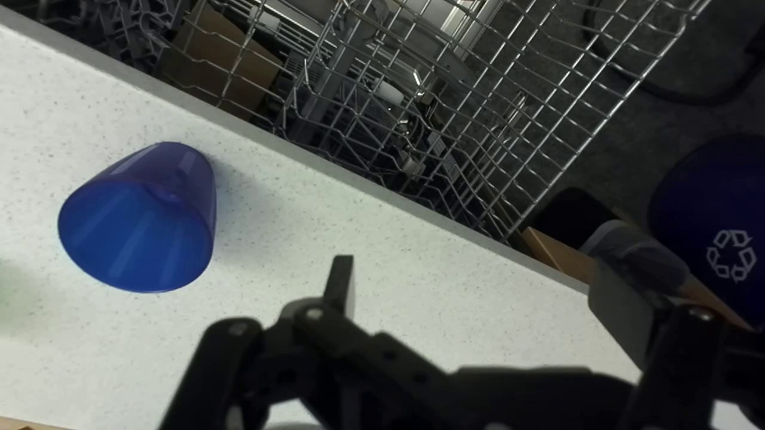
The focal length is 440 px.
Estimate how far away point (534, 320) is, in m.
0.437
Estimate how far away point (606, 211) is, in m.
1.324
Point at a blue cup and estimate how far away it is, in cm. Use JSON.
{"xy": [136, 217], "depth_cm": 28.8}
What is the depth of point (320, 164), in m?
0.329
